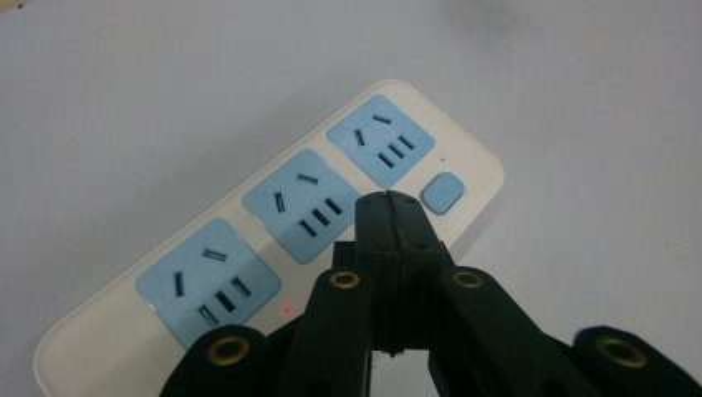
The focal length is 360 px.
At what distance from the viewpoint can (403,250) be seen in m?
0.079

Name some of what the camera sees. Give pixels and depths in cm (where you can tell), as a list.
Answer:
- power strip (274, 230): 12.4 cm
- blue switch (442, 192): 13.9 cm
- small red light (287, 311)

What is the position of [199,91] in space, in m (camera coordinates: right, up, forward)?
(-0.075, 0.053, 0.179)

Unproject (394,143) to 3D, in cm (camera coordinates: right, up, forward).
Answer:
(1.9, 2.2, 14.6)

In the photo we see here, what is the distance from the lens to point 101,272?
5.51 inches

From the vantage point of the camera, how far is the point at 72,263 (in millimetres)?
140

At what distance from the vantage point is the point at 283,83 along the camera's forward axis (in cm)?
18.8

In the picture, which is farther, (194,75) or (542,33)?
(542,33)

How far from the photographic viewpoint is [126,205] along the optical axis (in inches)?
5.97

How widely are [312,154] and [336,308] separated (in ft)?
0.277

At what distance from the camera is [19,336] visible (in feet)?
0.420

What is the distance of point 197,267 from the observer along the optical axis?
11.6cm

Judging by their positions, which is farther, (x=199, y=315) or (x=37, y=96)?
(x=37, y=96)

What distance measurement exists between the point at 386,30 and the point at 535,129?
4.06 inches

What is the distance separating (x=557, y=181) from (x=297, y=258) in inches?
5.65

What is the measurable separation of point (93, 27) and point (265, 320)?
184mm

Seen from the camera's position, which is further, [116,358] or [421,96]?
[421,96]

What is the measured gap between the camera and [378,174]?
139 millimetres
